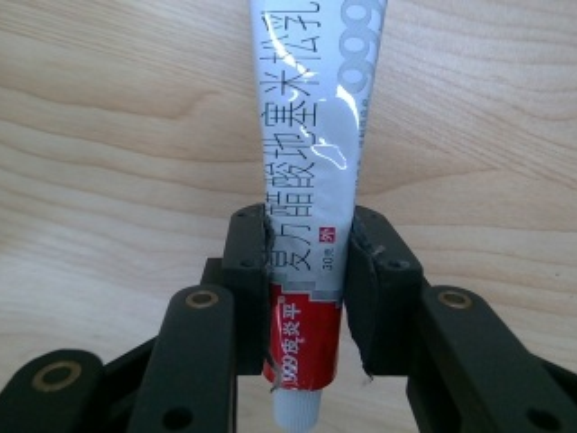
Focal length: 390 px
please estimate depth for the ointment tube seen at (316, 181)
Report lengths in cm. About 9 cm.
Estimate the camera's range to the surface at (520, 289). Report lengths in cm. About 16 cm.
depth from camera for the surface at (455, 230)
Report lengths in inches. About 6 in.
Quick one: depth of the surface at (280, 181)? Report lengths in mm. About 88 mm.
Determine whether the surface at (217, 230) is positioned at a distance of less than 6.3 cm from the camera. No.
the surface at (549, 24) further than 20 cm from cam No.
